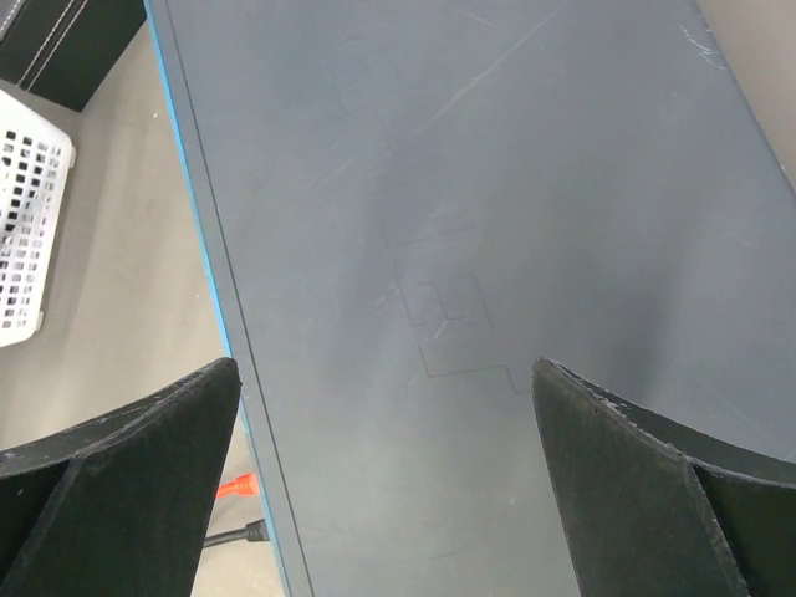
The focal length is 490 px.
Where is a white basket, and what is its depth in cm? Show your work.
Pixel: (37, 152)
Opposite edges: (37, 116), (37, 328)
Apparent size = 328 - 116 = 212 px
Real size ≈ 18.7 cm
Distance from the camera = focal length × real size / apparent size = 490 × 18.7 / 212 = 43.2 cm
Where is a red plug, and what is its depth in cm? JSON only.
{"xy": [244, 485], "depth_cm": 29.7}
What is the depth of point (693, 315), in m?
0.196
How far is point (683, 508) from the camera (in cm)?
7.3
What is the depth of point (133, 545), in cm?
8.8
